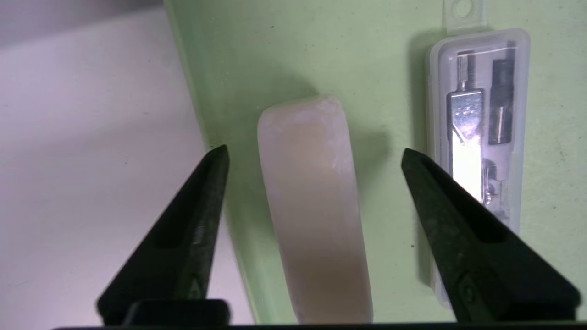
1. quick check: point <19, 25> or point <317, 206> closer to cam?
Point <317, 206>.
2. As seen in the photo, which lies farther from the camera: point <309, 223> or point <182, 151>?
Point <182, 151>.
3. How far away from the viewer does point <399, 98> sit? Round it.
0.13 m.
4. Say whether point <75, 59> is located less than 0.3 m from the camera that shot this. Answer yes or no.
Yes.
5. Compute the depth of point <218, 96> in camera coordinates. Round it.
0.14 m.
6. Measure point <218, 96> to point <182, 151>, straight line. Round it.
0.03 m.
